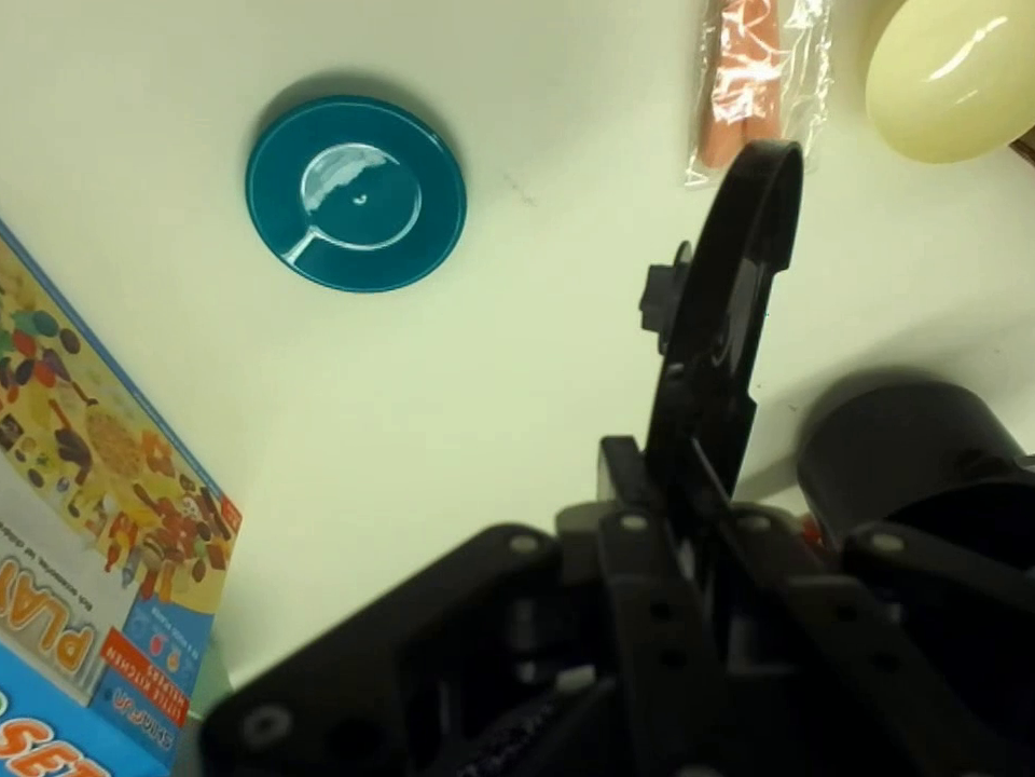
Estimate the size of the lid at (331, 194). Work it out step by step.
Real span ≈ 9.8 cm
Edge pixels: (246, 194), (465, 194)
Span in the image = 465 - 246 = 219 px
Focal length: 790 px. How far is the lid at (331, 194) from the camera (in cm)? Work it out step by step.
Distance from the camera = focal length × real span / span in the image = 790 × 9.8 / 219 = 35.4 cm
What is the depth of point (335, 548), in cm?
52.4
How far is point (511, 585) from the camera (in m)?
0.11
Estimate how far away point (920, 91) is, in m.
0.33
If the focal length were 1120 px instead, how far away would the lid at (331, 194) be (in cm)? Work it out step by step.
Distance from the camera = focal length × real span / span in the image = 1120 × 9.8 / 219 = 50.1 cm
